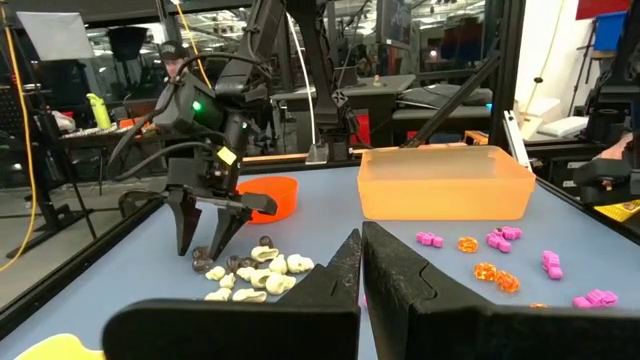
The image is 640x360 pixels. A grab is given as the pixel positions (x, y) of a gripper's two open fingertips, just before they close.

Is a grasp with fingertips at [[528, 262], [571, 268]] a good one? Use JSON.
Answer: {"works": true}

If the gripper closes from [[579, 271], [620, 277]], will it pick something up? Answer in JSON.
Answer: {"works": false, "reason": "misses"}

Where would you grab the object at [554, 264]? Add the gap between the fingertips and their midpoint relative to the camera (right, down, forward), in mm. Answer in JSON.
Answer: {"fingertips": [[532, 267], [569, 271]], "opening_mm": 34, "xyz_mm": [252, 95, 355]}

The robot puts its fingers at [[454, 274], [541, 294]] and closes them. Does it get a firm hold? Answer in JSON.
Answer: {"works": true}

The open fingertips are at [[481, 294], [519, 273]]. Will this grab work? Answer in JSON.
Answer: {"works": true}

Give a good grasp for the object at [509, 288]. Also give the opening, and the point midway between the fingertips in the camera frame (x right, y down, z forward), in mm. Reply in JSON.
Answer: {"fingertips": [[467, 260], [530, 300]], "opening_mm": 79, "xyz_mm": [188, 104, 350]}

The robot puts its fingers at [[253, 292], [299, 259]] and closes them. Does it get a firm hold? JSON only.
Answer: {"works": true}

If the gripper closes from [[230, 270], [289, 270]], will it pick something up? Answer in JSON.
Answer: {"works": false, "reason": "too_narrow"}

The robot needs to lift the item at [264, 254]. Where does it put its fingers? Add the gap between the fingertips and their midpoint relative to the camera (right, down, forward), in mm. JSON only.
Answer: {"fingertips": [[262, 265], [322, 265]], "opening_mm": 76, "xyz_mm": [-39, 102, 403]}

